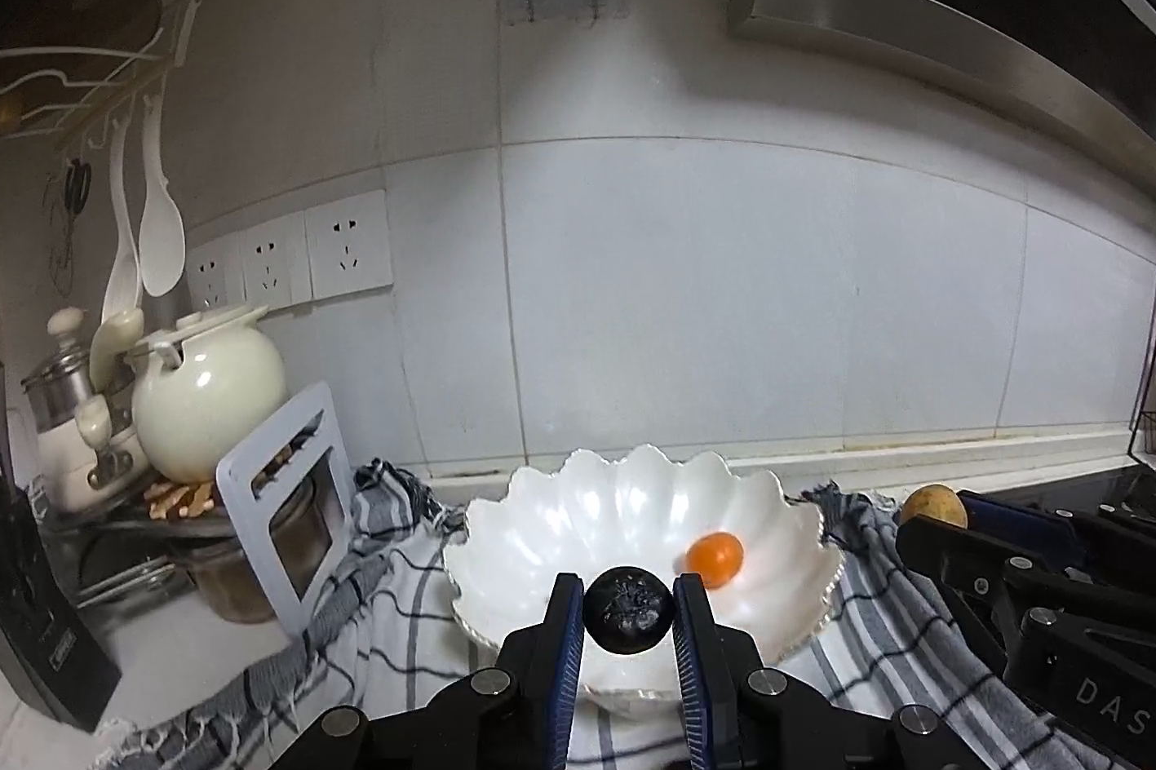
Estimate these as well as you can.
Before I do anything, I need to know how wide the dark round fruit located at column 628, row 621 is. About 2 centimetres
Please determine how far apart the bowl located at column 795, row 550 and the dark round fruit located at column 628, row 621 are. About 30 centimetres
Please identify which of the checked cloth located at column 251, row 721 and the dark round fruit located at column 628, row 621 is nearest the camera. The dark round fruit
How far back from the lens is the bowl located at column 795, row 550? About 38 centimetres
